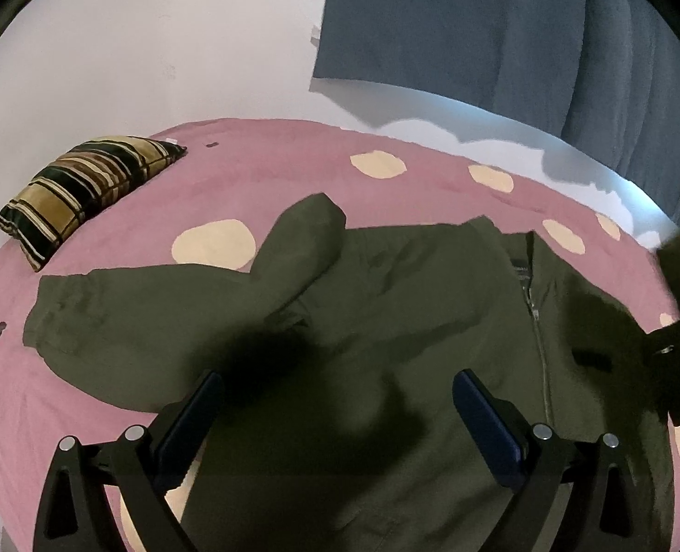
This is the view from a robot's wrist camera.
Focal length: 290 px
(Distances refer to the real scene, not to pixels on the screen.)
direct distance the spot at (564, 418)–the spot at (284, 140): 63 centimetres
the spot at (518, 245) ↔ the spot at (116, 237) distance: 57 centimetres
camera distance the spot at (136, 315) minus the spot at (307, 432): 5 centimetres
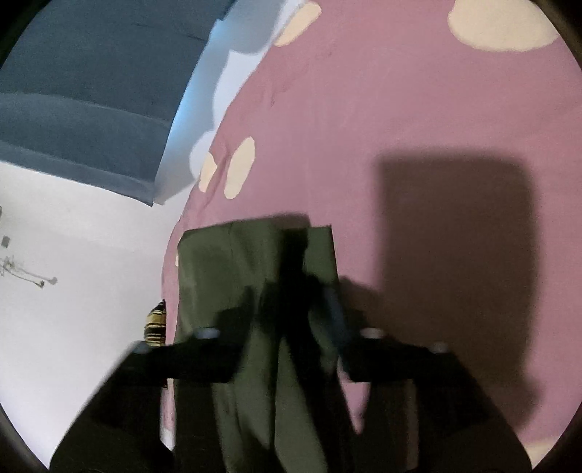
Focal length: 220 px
direct distance the spot at (409, 212)–the spot at (308, 127): 14 centimetres
the spot at (271, 85) ↔ the spot at (362, 196) distance: 27 centimetres
camera distance the spot at (157, 255) minus the spot at (409, 212): 115 centimetres
